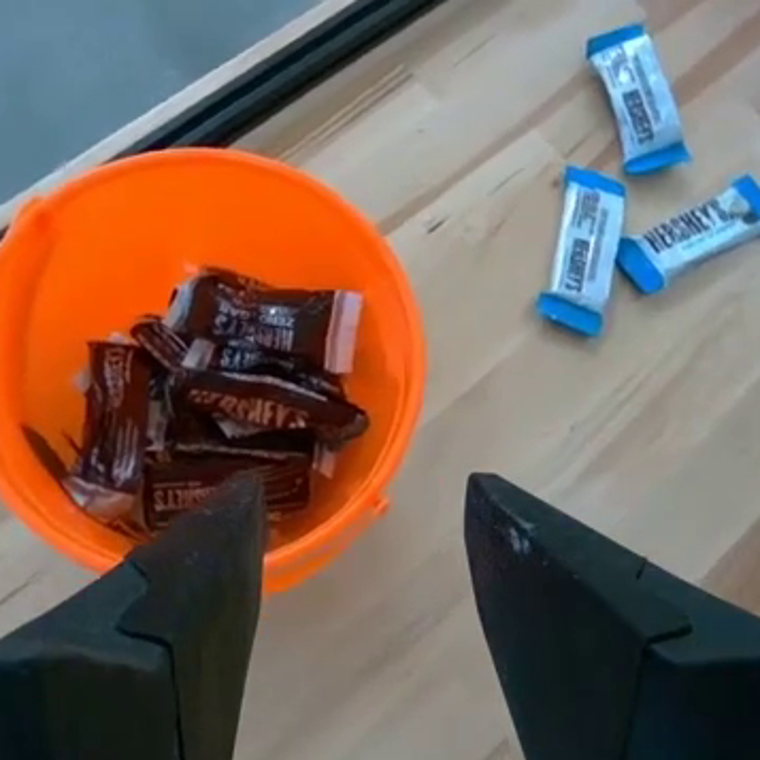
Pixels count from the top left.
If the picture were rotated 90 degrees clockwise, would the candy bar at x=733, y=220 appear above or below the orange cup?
below
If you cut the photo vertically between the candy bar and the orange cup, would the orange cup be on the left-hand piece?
yes
